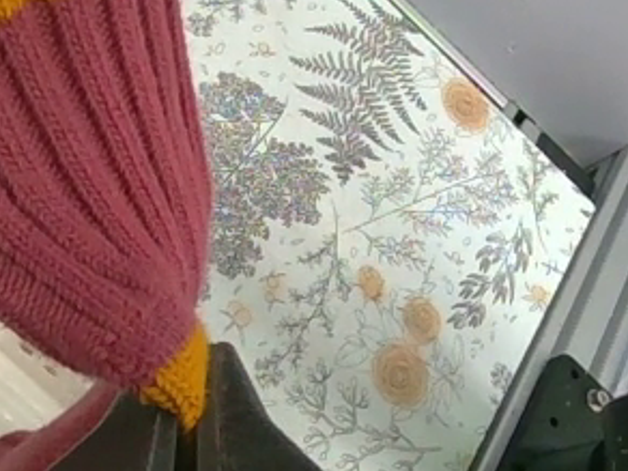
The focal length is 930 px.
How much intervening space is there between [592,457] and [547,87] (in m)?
0.337

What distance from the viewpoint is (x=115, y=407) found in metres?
0.107

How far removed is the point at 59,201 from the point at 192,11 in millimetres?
476

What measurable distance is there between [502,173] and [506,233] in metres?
0.047

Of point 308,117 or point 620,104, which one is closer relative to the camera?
point 308,117

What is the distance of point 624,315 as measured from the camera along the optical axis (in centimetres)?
66.5

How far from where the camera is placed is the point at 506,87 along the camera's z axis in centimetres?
71.4

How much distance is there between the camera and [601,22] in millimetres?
692

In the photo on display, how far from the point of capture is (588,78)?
2.382ft

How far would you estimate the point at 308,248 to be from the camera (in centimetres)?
54.3

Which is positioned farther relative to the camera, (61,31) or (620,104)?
(620,104)

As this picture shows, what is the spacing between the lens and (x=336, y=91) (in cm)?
60.3

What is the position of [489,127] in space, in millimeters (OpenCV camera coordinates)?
(120, -76, 669)

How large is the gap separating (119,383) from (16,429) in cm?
32.5

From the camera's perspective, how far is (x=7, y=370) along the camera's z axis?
416mm

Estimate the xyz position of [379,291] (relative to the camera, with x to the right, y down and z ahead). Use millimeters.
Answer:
(37, 33, 560)

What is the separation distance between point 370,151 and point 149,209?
0.485m

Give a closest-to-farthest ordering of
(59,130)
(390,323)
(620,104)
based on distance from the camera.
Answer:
(59,130) → (390,323) → (620,104)

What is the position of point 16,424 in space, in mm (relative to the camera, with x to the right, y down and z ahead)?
(-137, 87, 410)

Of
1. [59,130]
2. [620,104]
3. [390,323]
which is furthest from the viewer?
[620,104]

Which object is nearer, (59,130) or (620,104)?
(59,130)

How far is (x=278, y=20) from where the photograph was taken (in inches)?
23.63

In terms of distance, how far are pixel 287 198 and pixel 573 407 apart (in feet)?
0.722
